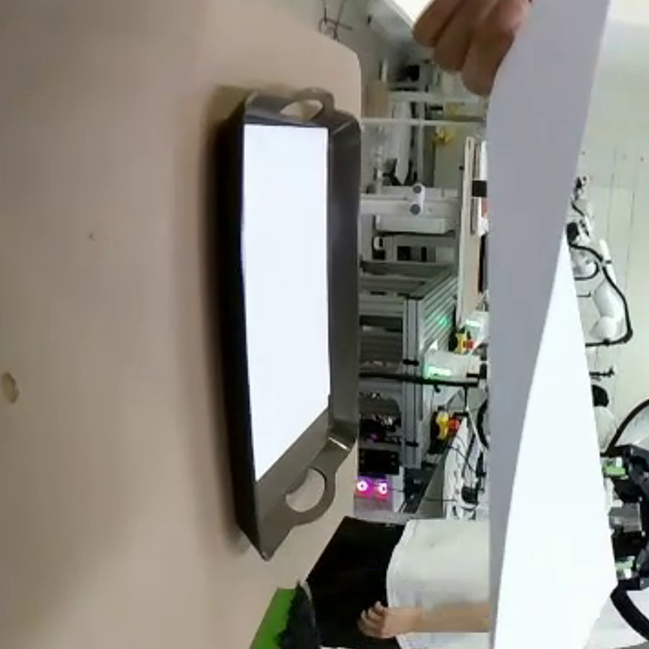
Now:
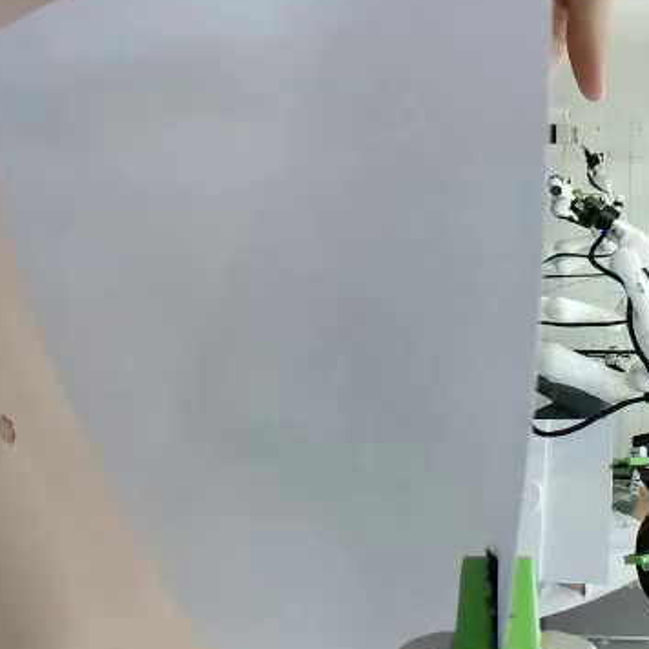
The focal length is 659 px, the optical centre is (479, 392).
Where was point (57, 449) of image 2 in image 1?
[59, 415]
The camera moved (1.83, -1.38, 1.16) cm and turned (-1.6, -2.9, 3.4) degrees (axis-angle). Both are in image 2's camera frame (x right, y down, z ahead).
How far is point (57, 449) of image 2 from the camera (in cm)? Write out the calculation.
Same point in image 1: (59, 415)
Lens distortion: too large to triangulate
Estimated depth ≈ 29.9 cm
